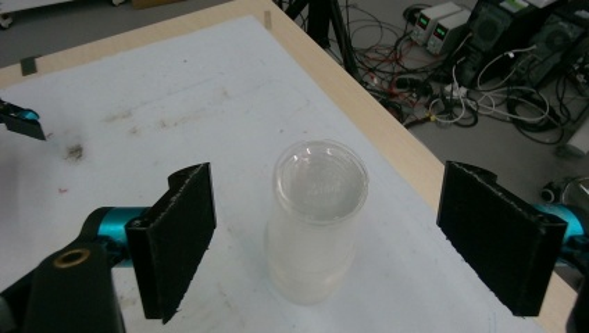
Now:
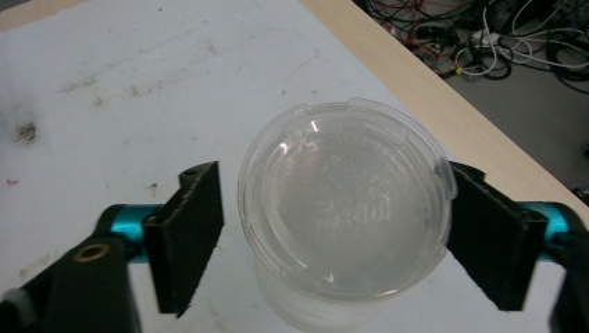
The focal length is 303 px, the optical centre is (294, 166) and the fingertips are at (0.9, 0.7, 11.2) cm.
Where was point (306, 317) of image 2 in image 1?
[296, 293]
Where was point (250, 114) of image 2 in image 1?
[255, 146]
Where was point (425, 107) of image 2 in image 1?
[389, 148]
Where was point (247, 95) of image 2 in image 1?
[253, 131]
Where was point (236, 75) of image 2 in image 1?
[245, 116]
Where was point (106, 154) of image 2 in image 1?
[139, 172]
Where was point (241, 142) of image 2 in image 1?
[247, 167]
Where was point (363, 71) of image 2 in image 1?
[342, 118]
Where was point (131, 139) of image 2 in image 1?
[159, 161]
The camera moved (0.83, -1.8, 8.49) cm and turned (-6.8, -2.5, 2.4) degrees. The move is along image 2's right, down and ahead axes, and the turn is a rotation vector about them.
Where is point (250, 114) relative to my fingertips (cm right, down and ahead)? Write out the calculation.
In image 1: (255, 146)
Lens distortion: small
Without the rotation = (255, 146) rotated by (6.8, 2.5, -2.4) degrees = (266, 111)
Disparity in x = 266 - 250 = 16 px
Pixels from centre = 266 - 294 = -28 px
Depth = (focal length * move right - pixels from centre * move ahead) / disparity = (303 * 0.83 - (-28) * 8.49) / 16 = (251.49 - (-237.72)) / 16 = 489.21 / 16 = 30.6 cm
Right of the camera = (x - centre x) * depth / focal length = (250 - 294) * 30.6 / 303 = -4.4 cm
Down from the camera = (y - centre y) * depth / focal length = (114 - 166) * 30.6 / 303 = -5.3 cm
Offset = (right, down, depth) - fingertips = (-4.4, -5.3, 30.6) - (0.9, 0.7, 11.2) = (-5.3, -6.0, 19.4) cm
Between the fingers? no
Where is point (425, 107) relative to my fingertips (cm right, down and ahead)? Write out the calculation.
In image 1: (389, 148)
Lens distortion: small
Without the rotation = (389, 148) rotated by (6.8, 2.5, -2.4) degrees = (404, 107)
Disparity in x = 404 - 425 = -21 px
Pixels from centre = 404 - 294 = 110 px
Depth = (focal length * move right - pixels from centre * move ahead) / disparity = (303 * 0.83 - 110 * 8.49) / (-21) = (251.49 - 933.9) / (-21) = -682.41 / (-21) = 32.5 cm
Right of the camera: about 14.2 cm
Down from the camera: about -6.3 cm
Offset = (right, down, depth) - fingertips = (14.2, -6.3, 32.5) - (0.9, 0.7, 11.2) = (13.3, -7.0, 21.3) cm
Between the fingers? no
